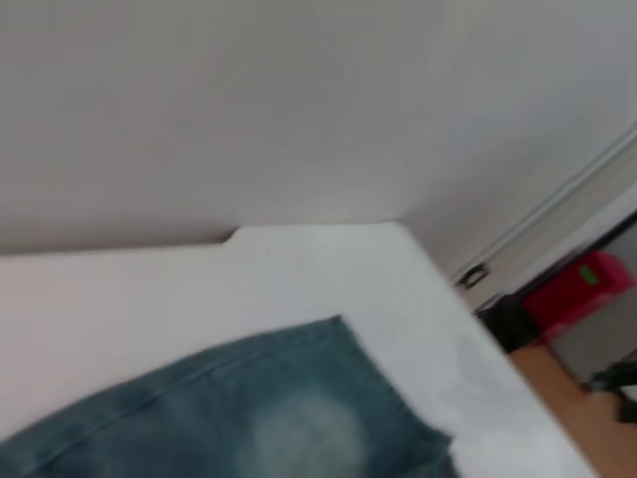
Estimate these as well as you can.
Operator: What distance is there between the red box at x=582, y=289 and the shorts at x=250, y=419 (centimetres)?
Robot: 233.0cm
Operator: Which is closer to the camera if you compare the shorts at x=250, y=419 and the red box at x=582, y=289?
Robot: the shorts
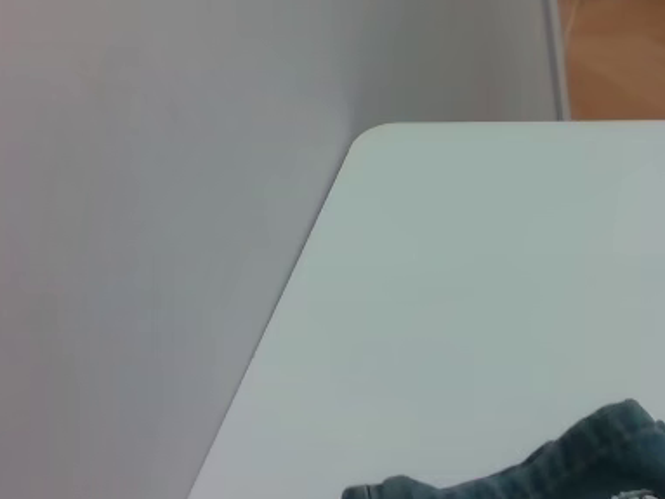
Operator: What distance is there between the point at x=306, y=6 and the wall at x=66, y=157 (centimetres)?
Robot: 27.6cm
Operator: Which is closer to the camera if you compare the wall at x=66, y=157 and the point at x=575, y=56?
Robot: the wall at x=66, y=157
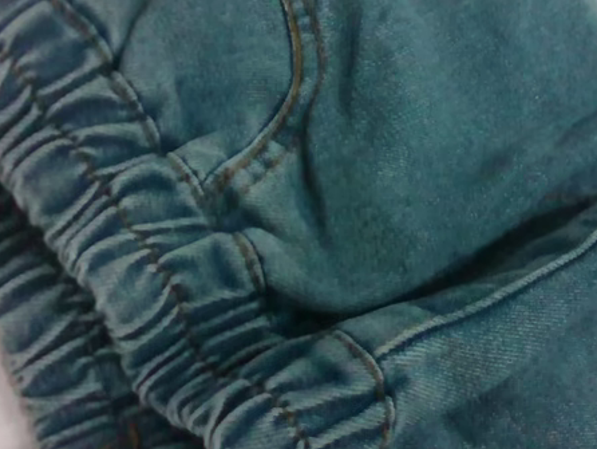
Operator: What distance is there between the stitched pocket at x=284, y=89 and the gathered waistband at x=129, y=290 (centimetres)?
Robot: 8.5cm
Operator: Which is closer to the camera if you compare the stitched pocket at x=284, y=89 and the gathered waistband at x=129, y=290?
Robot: the gathered waistband
